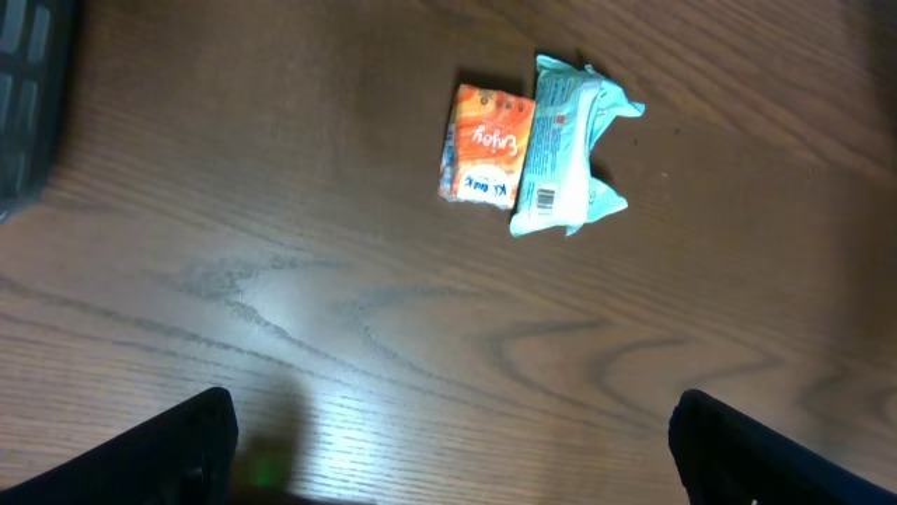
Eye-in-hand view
### Report the orange box at (491,121)'s offset above or below the gripper's aim line in the gripper's frame.
Up 19 mm.

### From the wrist camera view, how far is the teal packet at (565,198) from the fingertips?
Roughly 243 mm.

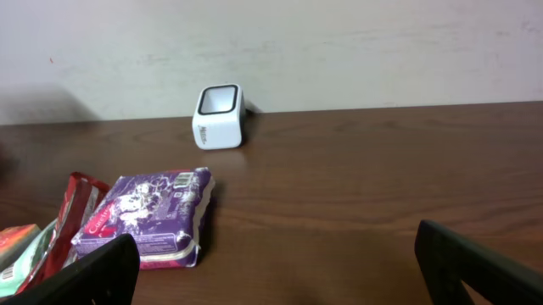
### From the wrist camera view, how far is the purple pack at (151,207) from the fingertips?
Roughly 242 mm.

